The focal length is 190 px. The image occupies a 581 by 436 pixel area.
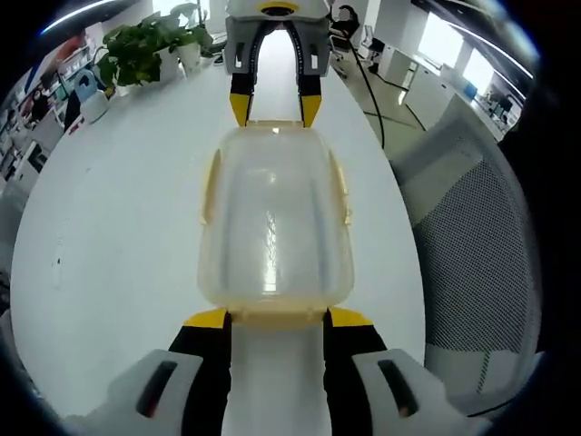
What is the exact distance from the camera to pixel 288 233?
183 millimetres

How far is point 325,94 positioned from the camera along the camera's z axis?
37.7 centimetres

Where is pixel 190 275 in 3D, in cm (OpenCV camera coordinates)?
(-10.5, 6.0, 18.4)

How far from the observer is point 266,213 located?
0.618 feet

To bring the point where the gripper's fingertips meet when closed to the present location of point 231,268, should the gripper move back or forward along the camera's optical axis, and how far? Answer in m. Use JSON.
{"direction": "forward", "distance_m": 0.040}

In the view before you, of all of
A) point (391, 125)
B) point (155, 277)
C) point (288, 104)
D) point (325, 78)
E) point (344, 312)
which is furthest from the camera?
point (391, 125)

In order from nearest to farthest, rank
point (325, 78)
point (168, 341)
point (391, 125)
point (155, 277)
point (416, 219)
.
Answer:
point (168, 341), point (155, 277), point (416, 219), point (325, 78), point (391, 125)

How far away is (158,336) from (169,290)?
0.059m

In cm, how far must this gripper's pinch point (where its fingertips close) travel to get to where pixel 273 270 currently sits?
4.5

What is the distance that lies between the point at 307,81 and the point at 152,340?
32.0 centimetres

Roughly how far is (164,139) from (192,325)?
341 mm

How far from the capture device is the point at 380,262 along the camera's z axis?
0.203m

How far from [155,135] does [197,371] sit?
401mm

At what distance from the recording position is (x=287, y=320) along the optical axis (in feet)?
0.360

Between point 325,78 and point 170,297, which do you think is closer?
point 170,297

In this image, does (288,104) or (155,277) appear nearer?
(155,277)

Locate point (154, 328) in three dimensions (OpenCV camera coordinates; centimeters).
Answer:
(-14.8, 12.1, 15.2)

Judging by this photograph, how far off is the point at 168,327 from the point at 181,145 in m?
0.275

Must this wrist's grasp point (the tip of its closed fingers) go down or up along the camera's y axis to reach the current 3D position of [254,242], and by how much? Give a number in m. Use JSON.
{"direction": "up", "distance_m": 0.029}

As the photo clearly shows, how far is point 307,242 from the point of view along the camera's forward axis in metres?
0.181

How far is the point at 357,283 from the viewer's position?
19.1 centimetres

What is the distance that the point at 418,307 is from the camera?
0.579 feet

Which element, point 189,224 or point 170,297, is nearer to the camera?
point 170,297

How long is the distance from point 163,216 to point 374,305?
0.275 meters

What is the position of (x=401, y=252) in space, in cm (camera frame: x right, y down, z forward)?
(14.5, 4.1, 20.9)

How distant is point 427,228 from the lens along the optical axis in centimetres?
24.4

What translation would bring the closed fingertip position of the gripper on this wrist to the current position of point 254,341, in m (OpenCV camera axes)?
(-0.029, 0.067, 0.035)
